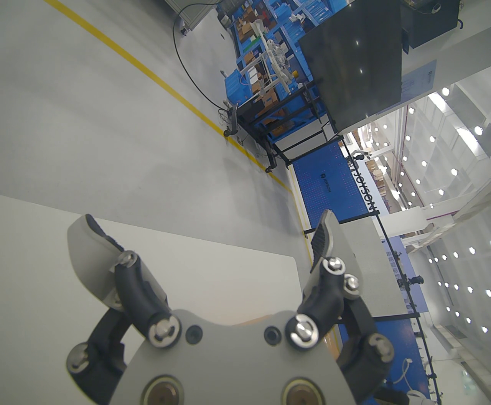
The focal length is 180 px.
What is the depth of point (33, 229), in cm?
19.9
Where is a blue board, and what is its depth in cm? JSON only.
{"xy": [330, 185], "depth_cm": 318.7}
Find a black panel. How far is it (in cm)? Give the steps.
Location: (353, 57)
Edges: (314, 81), (401, 44)
Size in the image = √((401 - 314)² + (81 - 44)²) = 95 px
Real size ≈ 82.8 cm
Distance = focal length · real size / size in the image = 180 · 82.8 / 95 = 156.9 cm
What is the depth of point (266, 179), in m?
2.695
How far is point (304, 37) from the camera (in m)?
1.490
